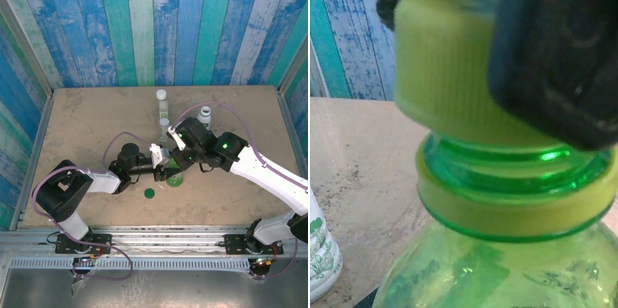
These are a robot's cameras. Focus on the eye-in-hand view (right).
Which object has the greater depth, point (x=362, y=56) or point (x=421, y=249)?

point (x=362, y=56)

What's the length of the vector from point (x=333, y=260) to point (x=393, y=142)? Measure in cm. Number only.

25.4

What's the distance to point (x=330, y=216) from the camera position? Measure in cm. Number only.

37.8

